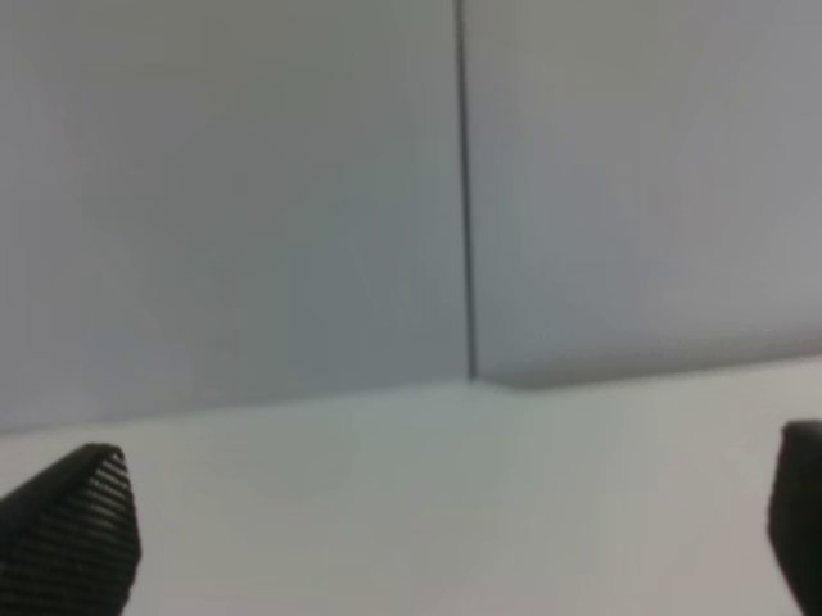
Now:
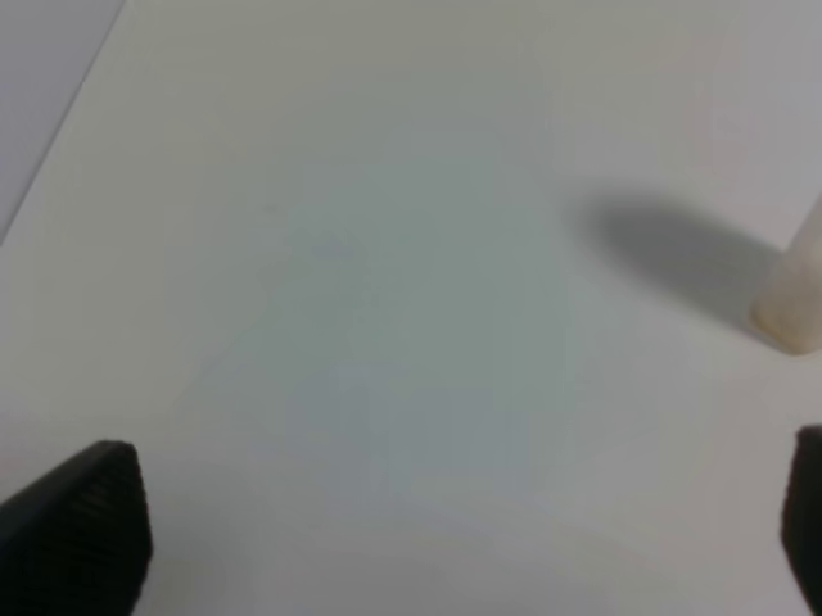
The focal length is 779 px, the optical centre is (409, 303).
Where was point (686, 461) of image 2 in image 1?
out of view
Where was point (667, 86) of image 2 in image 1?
[484, 549]
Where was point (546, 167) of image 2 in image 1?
out of view
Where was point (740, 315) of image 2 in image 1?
out of view
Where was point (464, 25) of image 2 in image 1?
[259, 505]
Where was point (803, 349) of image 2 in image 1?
out of view
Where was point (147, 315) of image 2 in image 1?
out of view
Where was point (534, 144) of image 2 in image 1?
out of view
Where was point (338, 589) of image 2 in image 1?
out of view
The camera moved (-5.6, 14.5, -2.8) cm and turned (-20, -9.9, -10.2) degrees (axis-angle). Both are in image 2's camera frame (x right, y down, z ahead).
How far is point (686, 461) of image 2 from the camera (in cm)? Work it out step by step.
In image 1: out of view, so can't triangulate
Estimated depth ≈ 37.1 cm
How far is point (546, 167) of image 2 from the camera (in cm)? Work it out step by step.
In image 1: out of view, so can't triangulate
Estimated depth ≈ 50.4 cm
